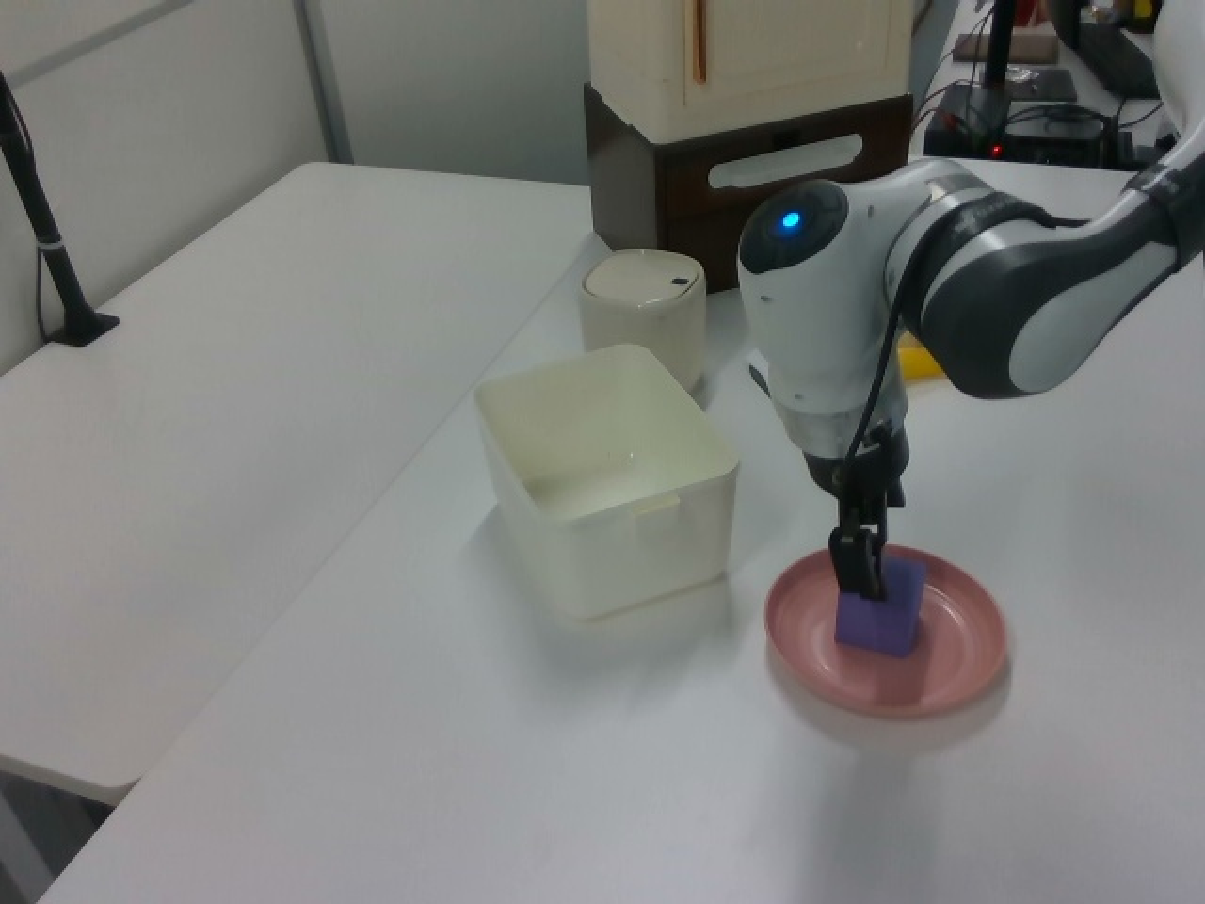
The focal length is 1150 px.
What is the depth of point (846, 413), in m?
0.75
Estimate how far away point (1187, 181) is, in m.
0.65
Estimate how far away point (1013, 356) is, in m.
0.65
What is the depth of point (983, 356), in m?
0.66
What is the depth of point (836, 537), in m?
0.83
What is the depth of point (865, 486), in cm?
81.9
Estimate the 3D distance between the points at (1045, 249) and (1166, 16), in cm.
19.9
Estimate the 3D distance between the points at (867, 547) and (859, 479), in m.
0.05
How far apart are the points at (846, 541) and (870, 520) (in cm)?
3.4
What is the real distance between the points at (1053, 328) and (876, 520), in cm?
25.9
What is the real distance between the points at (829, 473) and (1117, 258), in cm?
24.8
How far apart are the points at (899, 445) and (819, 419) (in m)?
0.09
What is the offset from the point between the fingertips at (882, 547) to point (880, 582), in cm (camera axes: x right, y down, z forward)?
-1.3, 2.4, -4.7
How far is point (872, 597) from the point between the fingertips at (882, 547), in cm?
5.6
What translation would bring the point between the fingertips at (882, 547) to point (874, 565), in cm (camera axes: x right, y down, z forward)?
-2.2, 0.8, -6.9
